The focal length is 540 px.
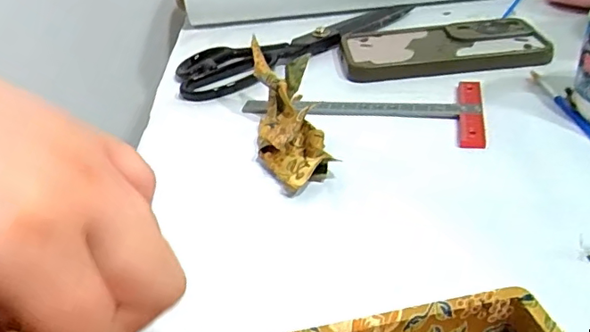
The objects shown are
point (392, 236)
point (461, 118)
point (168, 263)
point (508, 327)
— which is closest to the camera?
point (168, 263)

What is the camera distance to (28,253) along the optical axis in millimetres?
132

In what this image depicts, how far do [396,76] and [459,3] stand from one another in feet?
0.642

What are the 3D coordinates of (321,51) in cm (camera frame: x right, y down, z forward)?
(2.3, -10.2, 48.4)

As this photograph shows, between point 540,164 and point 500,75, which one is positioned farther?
point 500,75

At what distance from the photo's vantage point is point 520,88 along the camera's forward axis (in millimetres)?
393

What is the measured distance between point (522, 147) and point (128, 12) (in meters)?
0.439

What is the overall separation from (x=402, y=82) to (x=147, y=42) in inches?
13.37

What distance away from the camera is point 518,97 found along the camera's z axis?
37.8 cm

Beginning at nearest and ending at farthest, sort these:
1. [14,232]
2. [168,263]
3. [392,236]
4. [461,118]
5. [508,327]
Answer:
[14,232] → [168,263] → [508,327] → [392,236] → [461,118]

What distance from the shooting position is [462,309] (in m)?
0.198

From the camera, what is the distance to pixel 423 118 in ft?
1.213

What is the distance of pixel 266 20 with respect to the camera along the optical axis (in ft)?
1.863

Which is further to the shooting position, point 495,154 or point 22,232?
point 495,154

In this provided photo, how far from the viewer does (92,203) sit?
0.150 meters

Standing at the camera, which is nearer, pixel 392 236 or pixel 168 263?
pixel 168 263

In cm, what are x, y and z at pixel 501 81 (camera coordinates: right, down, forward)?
(15.5, -6.3, 40.9)

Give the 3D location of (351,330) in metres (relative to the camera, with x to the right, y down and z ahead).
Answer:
(0.020, 0.059, 0.194)

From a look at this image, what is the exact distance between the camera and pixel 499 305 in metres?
0.199

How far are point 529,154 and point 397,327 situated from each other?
175mm

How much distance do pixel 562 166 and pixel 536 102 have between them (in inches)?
2.74

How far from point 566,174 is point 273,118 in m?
0.182

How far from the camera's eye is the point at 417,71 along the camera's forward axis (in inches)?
16.68
